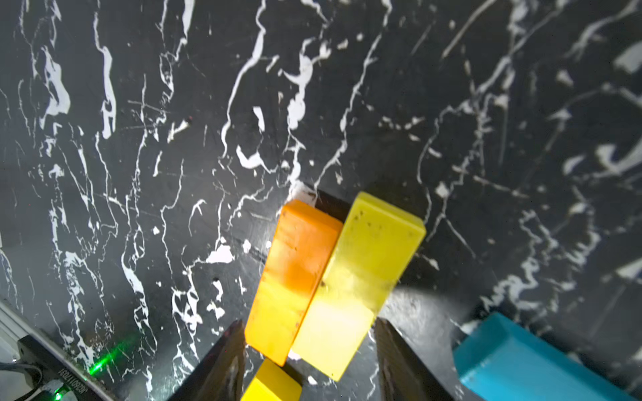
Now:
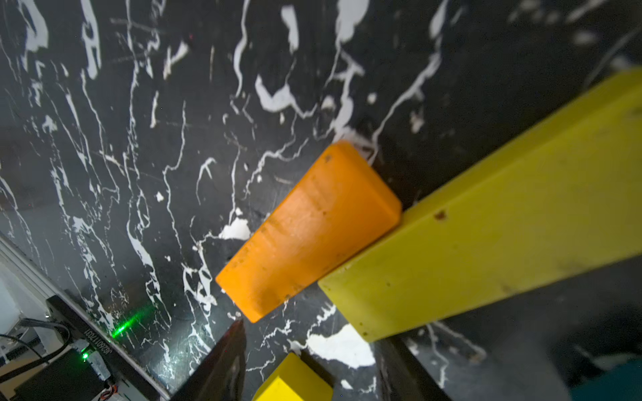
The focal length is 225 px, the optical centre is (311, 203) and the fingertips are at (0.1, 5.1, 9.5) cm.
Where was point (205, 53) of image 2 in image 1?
[200, 128]
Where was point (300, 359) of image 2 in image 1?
[274, 364]
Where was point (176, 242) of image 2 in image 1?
[168, 269]
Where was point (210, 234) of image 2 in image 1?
[199, 259]
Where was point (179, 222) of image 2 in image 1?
[172, 251]
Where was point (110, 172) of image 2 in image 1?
[111, 211]
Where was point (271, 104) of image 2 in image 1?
[247, 164]
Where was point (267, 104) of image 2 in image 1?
[244, 163]
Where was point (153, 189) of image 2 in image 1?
[150, 225]
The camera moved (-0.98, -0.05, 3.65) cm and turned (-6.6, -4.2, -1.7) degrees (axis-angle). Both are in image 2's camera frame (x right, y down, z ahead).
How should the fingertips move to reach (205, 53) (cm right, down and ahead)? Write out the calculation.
Same point in image 1: (200, 128)
Lens distortion: small
With the camera's turn undone = (200, 128) rotated by (6.6, 4.2, 1.7) degrees = (218, 98)
Shift in y = 98 − 53 = 45 px
Pixels from centre = 98 − 203 = -105 px
Depth = (focal length × move down − pixels from centre × move ahead) ÷ shift = (225 × (-0.05) − (-105) × 3.65) ÷ 45 = (-11.25 − (-383.25)) ÷ 45 = 372 ÷ 45 = 8.3 cm
Right of the camera ≈ -3.9 cm
Down from the camera ≈ -5.1 cm
From the fingertips = (right, down, depth) − fingertips = (-3.9, -5.1, 8.3) − (0.1, 5.1, 9.5) = (-4.0, -10.2, -1.2) cm
Is that point where the fingertips would close? no
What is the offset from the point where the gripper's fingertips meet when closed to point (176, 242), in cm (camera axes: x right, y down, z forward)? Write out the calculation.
Same point in image 1: (168, 269)
Lens distortion: small
With the camera's turn undone = (168, 269) rotated by (6.6, 4.2, 1.7) degrees = (192, 236)
Shift in x = 192 − 176 = 16 px
Pixels from centre = 192 − 311 = -119 px
Depth = (focal length × move right − pixels from centre × move ahead) ÷ shift = (225 × (-0.98) − (-119) × 3.65) ÷ 16 = (-220.5 − (-434.35)) ÷ 16 = 213.85 ÷ 16 = 13.4 cm
Right of the camera = (x − centre x) × depth ÷ focal length = (176 − 311) × 13.4 ÷ 225 = -8.0 cm
Down from the camera = (y − centre y) × depth ÷ focal length = (242 − 203) × 13.4 ÷ 225 = 2.3 cm
From the fingertips = (right, down, depth) − fingertips = (-8.0, 2.3, 13.4) − (0.1, 5.1, 9.5) = (-8.1, -2.8, 3.9) cm
Is that point where the fingertips would close? no
